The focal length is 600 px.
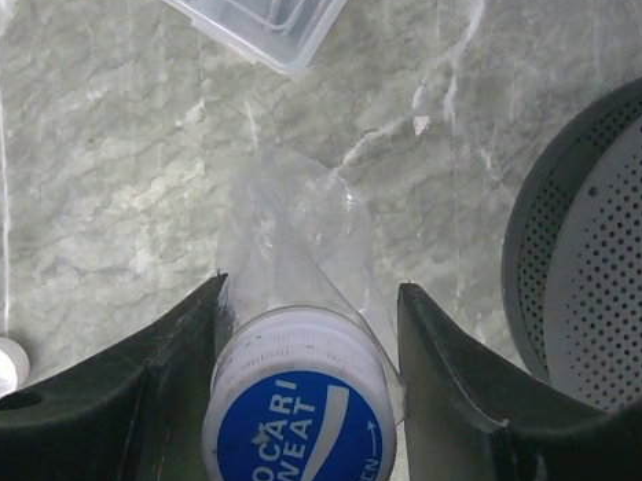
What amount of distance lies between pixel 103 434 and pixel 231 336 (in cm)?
4.6

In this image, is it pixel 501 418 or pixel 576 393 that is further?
pixel 576 393

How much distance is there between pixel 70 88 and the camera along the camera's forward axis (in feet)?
0.938

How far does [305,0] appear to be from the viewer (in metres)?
0.239

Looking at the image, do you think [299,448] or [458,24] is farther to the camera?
[458,24]

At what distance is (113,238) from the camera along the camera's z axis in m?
0.300

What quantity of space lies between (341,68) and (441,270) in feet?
0.363

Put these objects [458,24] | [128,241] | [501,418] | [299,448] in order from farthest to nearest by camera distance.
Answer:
[128,241] → [458,24] → [299,448] → [501,418]

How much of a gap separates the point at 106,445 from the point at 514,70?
261 mm

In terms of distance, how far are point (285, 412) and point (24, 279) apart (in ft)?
0.838

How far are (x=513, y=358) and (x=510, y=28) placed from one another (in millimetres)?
165

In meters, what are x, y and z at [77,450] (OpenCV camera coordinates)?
(-0.025, 0.022, 0.063)

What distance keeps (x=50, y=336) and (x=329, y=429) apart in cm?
25.8

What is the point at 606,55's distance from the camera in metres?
0.276

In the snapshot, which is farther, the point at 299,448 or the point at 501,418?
the point at 299,448

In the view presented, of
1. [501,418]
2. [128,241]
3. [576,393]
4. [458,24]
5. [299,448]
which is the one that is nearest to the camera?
[501,418]

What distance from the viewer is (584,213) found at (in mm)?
223

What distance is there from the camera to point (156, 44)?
28.1 centimetres

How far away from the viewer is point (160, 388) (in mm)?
89

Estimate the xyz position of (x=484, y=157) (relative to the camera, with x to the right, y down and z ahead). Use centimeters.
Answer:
(8.0, -4.1, 28.7)

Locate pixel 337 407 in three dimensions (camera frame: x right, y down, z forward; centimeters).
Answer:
(0.3, 2.6, 9.5)

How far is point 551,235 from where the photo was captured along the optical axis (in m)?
0.288

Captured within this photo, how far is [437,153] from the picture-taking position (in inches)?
11.30
